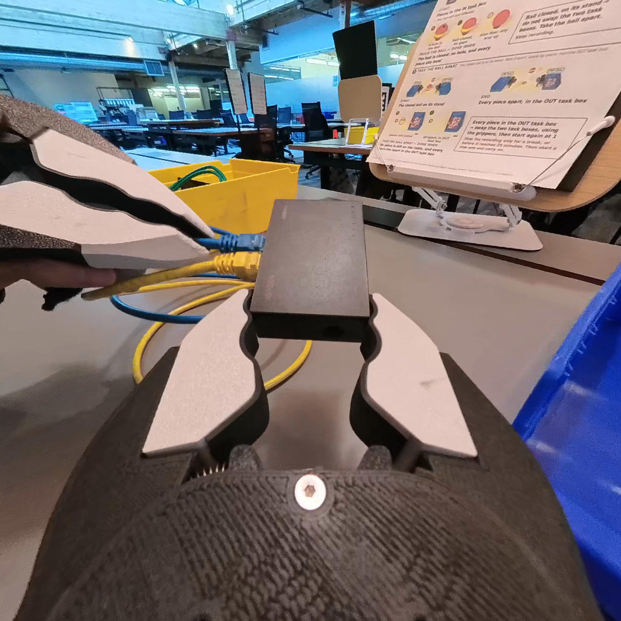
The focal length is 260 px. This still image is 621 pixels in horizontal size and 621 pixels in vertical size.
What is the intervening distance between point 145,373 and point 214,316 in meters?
0.172

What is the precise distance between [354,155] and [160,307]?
2.194 meters

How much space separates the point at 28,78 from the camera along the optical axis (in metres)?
4.814

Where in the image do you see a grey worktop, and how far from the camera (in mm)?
(453,302), 306 mm

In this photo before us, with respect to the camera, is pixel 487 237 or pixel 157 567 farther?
pixel 487 237

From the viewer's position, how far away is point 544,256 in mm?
398

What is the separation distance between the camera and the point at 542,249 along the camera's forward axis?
0.417 metres

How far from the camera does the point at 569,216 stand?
159.6 centimetres

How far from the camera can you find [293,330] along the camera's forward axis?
4.68 inches

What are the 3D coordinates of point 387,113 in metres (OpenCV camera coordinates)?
(0.136, -0.347, 0.458)

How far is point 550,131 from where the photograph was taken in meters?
0.307

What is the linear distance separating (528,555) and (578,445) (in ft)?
0.631

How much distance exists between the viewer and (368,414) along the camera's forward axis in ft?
0.233

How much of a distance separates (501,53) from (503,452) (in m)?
0.513

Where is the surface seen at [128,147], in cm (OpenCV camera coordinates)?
(-323.6, -291.3, 464.2)

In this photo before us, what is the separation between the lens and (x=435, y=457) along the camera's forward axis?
0.197 feet

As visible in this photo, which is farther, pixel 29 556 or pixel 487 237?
pixel 487 237
